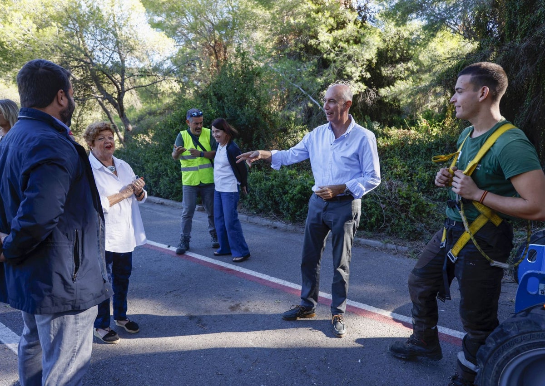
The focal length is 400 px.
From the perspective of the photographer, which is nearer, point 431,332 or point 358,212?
point 431,332

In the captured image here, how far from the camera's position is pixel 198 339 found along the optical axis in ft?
12.1

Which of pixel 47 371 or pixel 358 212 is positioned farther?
pixel 358 212

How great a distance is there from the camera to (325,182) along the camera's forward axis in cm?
370

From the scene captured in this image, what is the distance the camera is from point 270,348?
11.4 ft

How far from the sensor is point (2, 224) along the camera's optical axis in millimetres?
2170

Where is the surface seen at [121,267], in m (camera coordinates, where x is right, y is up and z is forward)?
(-1.42, -0.70, 3.71)

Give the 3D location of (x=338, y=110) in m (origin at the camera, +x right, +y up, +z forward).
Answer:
(0.59, 0.74, 3.55)

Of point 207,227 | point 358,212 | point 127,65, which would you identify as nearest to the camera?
point 358,212

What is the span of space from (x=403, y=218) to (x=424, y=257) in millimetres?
3774

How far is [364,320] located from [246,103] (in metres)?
7.69

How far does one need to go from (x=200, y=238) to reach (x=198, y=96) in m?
5.44

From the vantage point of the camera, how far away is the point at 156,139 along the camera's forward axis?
39.4ft

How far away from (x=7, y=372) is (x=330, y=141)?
336 centimetres

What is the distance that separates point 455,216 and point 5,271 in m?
2.78

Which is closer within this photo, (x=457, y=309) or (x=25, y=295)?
(x=25, y=295)

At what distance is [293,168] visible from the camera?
1009 cm

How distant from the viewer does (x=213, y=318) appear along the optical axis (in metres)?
4.06

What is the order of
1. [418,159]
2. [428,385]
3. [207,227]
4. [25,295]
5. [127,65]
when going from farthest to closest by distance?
[127,65] → [418,159] → [207,227] → [428,385] → [25,295]

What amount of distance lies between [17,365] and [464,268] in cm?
360

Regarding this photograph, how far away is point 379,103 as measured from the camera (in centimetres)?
1673

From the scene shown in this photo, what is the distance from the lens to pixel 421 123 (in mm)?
15680

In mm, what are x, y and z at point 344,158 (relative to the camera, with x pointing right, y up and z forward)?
(650, 318, 3592)
